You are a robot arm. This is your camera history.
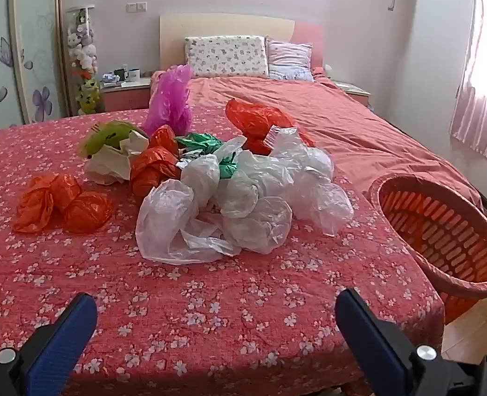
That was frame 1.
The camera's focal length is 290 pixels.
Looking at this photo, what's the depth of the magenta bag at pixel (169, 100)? Somewhere near 406 millimeters.
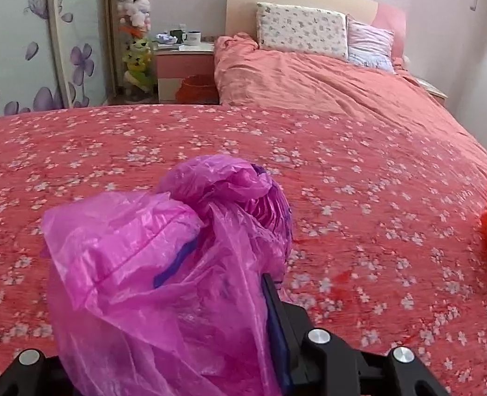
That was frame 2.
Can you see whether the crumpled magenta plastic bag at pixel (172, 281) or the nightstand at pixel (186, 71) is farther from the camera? The nightstand, by depth.
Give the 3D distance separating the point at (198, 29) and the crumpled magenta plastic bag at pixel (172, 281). Straight line: 2261 millimeters.
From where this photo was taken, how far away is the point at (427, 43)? Somewhere near 2004 millimeters.
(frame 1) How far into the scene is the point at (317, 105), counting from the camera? The point at (317, 105) sits about 1735 millimeters away.
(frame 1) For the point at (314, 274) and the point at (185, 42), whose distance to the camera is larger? The more distant is the point at (185, 42).
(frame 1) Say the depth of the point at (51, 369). Depth: 58 millimeters.
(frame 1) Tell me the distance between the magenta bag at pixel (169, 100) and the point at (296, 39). Somewhere around 2410 millimeters.
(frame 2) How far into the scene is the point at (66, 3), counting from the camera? Around 1071 millimeters.
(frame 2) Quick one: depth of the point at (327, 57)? 1776 millimeters from the camera.
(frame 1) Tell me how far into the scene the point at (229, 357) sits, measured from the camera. It's about 185 millimeters away.
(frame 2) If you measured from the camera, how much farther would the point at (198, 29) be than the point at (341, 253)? By about 1713 millimeters.
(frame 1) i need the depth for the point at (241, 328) 205 millimeters.
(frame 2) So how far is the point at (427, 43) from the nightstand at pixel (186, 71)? About 2225 millimeters.
